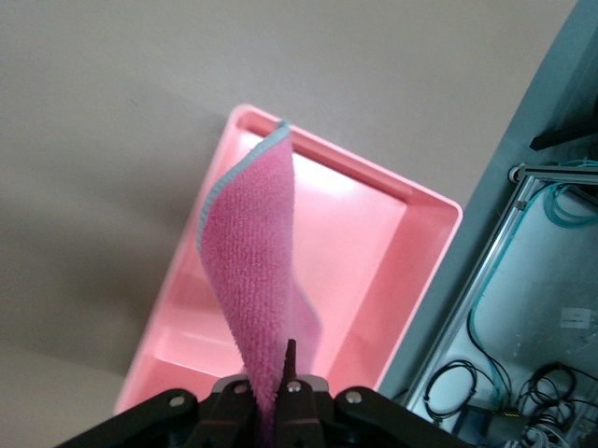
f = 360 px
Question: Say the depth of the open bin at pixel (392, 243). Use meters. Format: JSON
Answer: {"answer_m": 0.449}

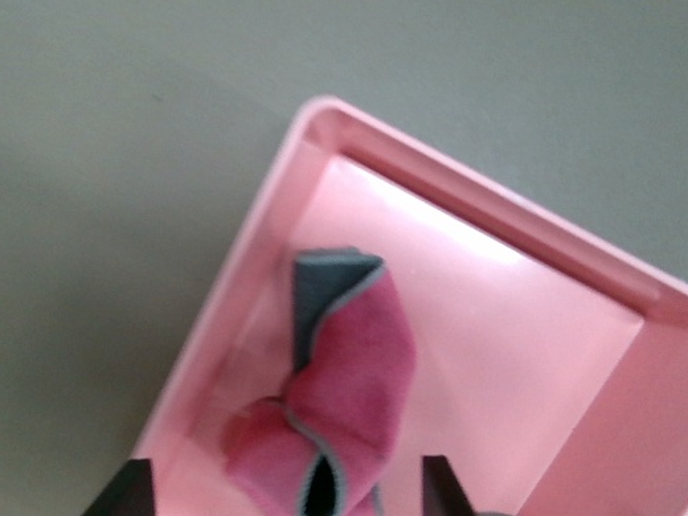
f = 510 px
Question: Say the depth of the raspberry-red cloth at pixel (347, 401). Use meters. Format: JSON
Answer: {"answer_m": 0.289}

